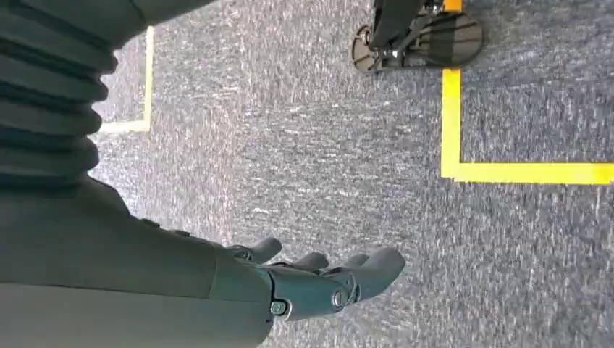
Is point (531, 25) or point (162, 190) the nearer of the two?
point (531, 25)

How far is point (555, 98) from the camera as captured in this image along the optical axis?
1.163 ft

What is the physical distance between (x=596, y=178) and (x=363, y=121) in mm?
287

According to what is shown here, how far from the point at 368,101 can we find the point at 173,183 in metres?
0.528

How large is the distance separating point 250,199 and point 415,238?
0.326 meters

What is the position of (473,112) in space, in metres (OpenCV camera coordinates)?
(0.214, -0.082, 0.402)

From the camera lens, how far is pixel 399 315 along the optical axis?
1.537ft

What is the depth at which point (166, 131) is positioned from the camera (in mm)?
774

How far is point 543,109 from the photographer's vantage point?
14.21 inches

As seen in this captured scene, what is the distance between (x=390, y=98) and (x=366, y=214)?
17.9 centimetres

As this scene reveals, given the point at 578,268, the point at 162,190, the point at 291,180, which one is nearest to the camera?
the point at 578,268

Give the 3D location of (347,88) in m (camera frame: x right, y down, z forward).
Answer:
(0.063, -0.140, 0.499)

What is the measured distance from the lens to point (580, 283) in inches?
13.82

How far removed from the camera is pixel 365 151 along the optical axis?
48.7cm

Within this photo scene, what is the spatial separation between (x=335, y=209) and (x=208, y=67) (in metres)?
0.423

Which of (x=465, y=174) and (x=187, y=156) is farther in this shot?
(x=187, y=156)

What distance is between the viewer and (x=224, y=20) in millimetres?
646

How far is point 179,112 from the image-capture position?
0.741 m

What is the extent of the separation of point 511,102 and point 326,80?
26.7 centimetres

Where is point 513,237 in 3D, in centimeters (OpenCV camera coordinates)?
(25.5, 7.5, 38.4)

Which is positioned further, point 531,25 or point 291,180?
point 291,180

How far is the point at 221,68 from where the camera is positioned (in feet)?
2.154

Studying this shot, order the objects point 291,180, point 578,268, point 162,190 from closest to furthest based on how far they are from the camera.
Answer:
1. point 578,268
2. point 291,180
3. point 162,190
